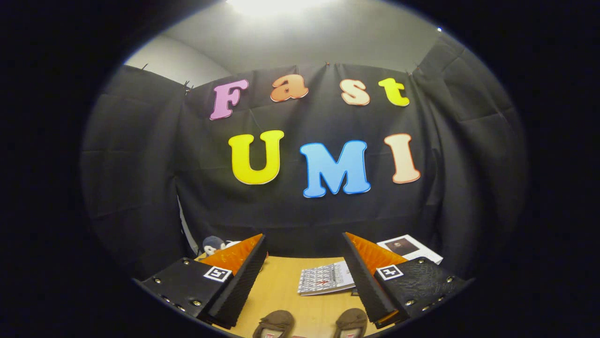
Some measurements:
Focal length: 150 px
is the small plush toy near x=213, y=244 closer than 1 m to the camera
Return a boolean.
true

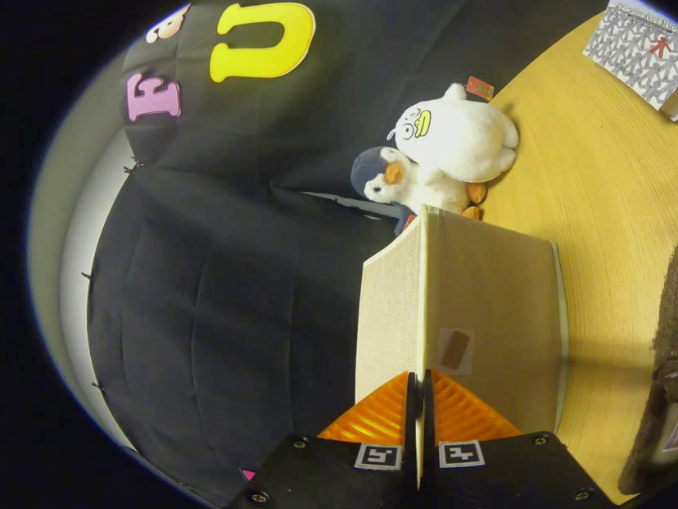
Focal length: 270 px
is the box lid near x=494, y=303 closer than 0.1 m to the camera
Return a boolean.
false

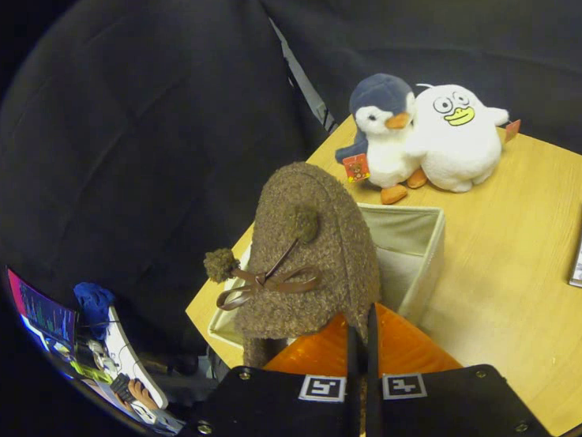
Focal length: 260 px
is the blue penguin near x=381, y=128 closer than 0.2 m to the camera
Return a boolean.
false

